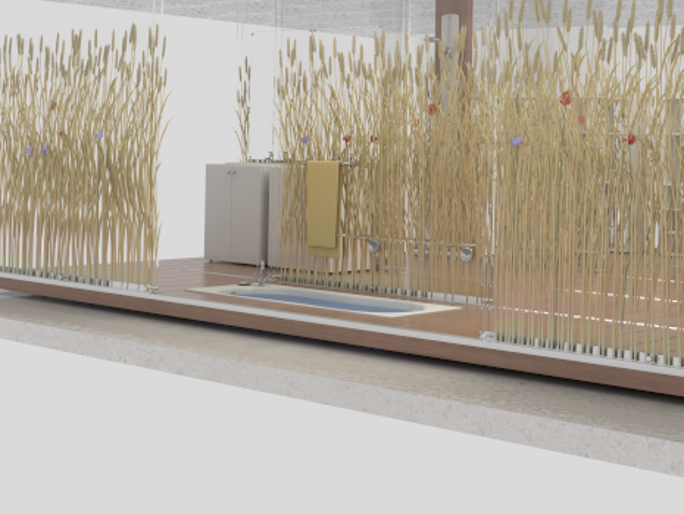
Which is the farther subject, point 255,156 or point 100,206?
point 255,156

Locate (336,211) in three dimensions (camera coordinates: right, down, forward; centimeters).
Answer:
(-4, -31, 876)

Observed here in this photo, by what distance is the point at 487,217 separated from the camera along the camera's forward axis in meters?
6.61

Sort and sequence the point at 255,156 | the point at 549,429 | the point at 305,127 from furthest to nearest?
the point at 255,156
the point at 305,127
the point at 549,429

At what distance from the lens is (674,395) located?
631 centimetres

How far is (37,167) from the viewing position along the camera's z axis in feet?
29.4

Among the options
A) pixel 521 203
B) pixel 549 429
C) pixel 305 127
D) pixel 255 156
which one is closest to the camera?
pixel 549 429

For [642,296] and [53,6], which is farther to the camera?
[53,6]

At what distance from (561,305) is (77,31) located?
13.2 ft

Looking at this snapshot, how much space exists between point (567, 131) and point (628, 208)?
1.56ft

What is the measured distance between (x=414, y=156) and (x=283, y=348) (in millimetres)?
1783

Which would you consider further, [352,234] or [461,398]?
[352,234]

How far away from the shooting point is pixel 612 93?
6130 millimetres

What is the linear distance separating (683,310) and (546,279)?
69 cm

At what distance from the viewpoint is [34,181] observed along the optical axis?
9.00m

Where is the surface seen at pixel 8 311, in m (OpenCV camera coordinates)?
(-2.19, 0.36, 8.48)

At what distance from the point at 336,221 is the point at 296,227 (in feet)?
1.44

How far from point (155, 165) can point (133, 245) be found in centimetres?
53

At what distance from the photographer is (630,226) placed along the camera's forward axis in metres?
6.12

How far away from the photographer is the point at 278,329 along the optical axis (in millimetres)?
7582

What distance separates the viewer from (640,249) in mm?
6091

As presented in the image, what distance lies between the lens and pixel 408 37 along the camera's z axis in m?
8.40

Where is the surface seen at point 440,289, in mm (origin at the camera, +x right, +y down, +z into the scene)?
(614, 198, 8358)
